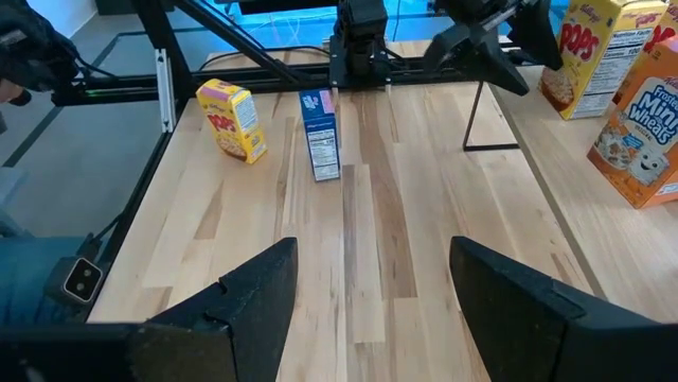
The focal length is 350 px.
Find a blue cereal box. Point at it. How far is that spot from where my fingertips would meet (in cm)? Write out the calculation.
Where the fingertips would meet: at (378, 249), depth ~ 10.9 cm
Blue cereal box: at (319, 116), depth ~ 45.7 cm
Ahead = object depth - fingertip depth = 45.7 - 10.9 = 34.8 cm
Right of the fingertips ~ -4.5 cm
Down from the fingertips ~ -11.8 cm
Total distance = sqrt(ahead**2 + right**2 + down**2) = sqrt(34.8**2 + (-4.5)**2 + (-11.8)**2) = 37.0 cm
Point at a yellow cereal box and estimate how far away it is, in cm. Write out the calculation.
Location: (225, 100)
Edges: (216, 79), (253, 162)
Size in pixels = sqrt((253 - 216)**2 + (162 - 79)**2) = 91 px
Real size ~ 13.8 cm
Depth = focal length * real size / size in pixels = 350 * 13.8 / 91 = 53.1 cm
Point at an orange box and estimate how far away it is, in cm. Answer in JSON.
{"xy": [634, 150], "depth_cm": 29.3}
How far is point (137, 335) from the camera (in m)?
0.037
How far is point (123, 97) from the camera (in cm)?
71.8
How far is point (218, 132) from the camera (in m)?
0.556
